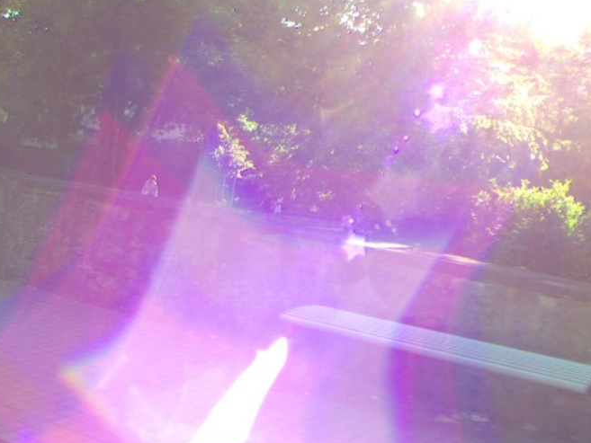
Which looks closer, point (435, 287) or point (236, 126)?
point (435, 287)

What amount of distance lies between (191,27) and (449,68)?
1118cm

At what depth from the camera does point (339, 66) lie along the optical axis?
2012cm

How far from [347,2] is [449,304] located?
18335mm

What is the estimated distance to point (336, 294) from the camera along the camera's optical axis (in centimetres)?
565

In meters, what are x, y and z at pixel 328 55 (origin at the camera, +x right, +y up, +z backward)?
(0.78, 3.57, -19.66)

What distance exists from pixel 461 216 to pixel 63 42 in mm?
4478

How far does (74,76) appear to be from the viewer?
11.1 m

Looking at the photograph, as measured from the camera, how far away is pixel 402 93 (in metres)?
20.5

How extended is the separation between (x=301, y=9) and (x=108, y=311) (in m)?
12.2

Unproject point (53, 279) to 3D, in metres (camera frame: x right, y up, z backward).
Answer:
(-1.91, -0.44, -7.27)

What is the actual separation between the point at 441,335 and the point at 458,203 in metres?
4.61

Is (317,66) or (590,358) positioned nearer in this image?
(590,358)

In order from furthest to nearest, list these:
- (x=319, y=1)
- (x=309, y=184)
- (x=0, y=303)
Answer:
(x=309, y=184), (x=319, y=1), (x=0, y=303)

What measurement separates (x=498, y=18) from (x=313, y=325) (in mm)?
13313

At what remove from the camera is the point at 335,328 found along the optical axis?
492 cm

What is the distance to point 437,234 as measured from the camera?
31.5 feet

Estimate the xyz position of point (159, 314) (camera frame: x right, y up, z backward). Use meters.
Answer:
(-0.96, -0.64, -6.50)

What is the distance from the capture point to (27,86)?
9.45 metres

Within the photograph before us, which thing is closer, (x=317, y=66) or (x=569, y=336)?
(x=569, y=336)

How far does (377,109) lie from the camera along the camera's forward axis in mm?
18454

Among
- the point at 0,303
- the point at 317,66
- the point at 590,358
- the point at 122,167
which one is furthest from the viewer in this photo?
the point at 317,66

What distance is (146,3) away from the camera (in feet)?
30.1
